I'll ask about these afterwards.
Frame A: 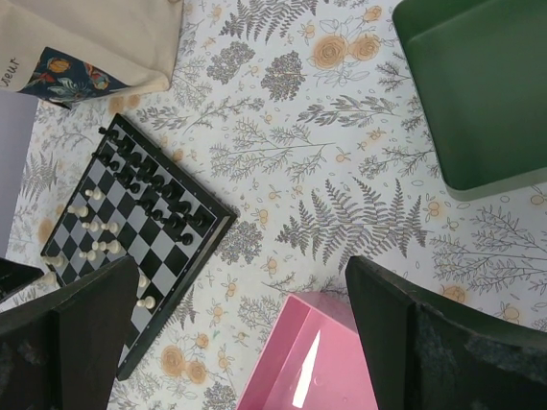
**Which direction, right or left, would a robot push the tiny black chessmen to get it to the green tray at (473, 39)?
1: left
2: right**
2

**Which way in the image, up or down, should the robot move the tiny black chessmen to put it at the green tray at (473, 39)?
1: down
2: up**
2

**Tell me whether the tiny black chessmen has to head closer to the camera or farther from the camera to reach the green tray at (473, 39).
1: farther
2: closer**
2

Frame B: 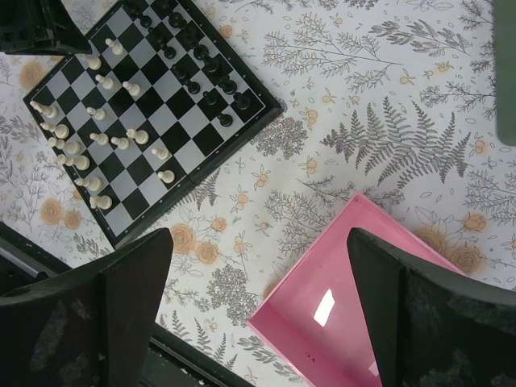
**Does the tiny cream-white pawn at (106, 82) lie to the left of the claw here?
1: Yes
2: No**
1

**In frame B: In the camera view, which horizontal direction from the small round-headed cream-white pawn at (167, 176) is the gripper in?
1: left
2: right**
2

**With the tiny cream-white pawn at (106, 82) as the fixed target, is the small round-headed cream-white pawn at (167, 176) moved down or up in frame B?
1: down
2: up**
2

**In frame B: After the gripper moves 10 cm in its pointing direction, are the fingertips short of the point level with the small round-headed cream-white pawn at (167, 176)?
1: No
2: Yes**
2

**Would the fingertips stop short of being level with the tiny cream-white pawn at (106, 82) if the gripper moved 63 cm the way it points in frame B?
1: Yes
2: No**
2

